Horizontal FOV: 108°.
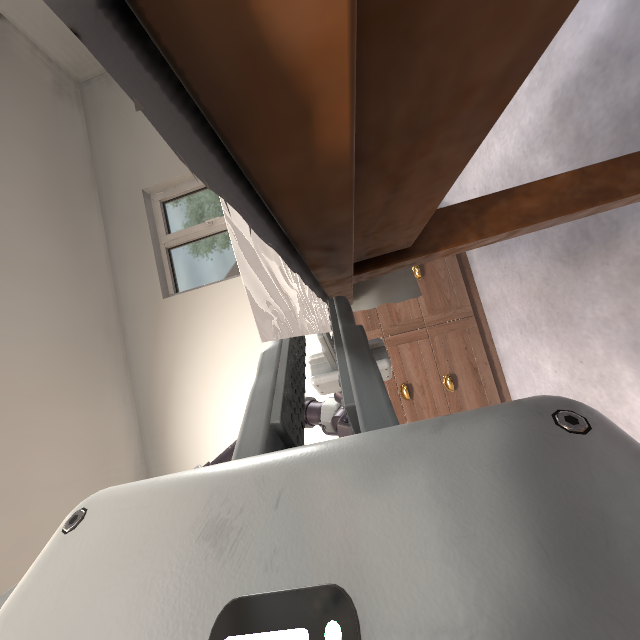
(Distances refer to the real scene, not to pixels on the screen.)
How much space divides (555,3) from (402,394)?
4.503ft

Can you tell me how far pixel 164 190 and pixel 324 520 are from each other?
287.4cm

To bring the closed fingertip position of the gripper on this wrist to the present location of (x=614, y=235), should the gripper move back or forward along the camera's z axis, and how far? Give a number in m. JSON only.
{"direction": "forward", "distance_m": 0.469}

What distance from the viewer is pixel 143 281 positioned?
6.758ft

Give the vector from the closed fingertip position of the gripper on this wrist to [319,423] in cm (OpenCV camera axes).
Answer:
(0.2, 22.9, 35.0)

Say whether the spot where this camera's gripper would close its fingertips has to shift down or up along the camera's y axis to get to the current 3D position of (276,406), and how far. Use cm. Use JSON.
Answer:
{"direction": "down", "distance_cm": 3.6}

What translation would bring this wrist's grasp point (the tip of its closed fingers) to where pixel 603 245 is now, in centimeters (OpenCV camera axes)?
(79.2, -19.9, 49.9)

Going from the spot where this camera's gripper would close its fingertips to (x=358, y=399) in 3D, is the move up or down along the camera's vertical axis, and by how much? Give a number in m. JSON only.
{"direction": "down", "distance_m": 0.031}

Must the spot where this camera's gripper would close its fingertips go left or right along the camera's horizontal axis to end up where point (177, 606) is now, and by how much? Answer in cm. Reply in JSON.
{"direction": "left", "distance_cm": 1.7}

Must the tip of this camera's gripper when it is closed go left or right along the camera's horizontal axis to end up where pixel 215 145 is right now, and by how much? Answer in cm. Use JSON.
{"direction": "left", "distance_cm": 1.9}

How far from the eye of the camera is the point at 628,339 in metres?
0.64

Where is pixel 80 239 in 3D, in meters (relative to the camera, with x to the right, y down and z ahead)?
(-1.980, -0.665, 1.917)

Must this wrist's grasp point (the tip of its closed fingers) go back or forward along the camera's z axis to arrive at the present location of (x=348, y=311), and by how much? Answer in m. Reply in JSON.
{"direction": "back", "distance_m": 0.037}

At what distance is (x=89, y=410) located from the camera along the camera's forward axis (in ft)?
5.50

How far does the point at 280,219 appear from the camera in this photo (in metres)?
0.07

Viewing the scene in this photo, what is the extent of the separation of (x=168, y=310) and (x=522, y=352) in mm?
2449

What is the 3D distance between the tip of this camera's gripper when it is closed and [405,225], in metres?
0.12

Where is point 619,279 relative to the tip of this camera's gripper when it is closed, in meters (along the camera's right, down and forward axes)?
(0.815, -0.102, 0.483)

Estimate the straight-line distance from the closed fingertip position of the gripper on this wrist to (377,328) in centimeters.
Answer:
123.1

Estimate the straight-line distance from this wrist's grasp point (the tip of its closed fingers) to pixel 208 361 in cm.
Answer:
204.7
